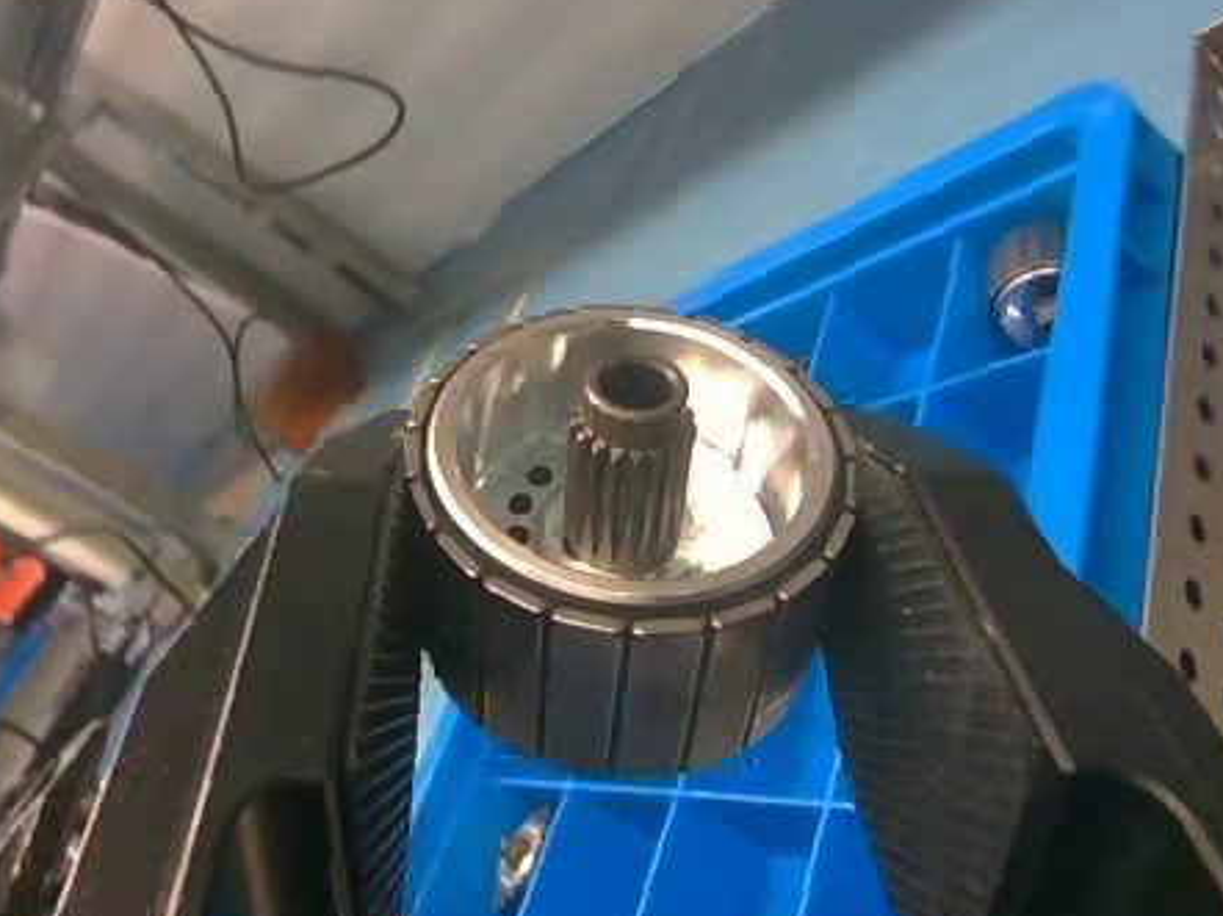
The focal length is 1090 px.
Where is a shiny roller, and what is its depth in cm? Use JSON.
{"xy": [629, 554], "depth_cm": 8.1}
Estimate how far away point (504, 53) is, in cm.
83.9
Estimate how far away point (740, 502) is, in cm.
8.5
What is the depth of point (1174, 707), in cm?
6.1
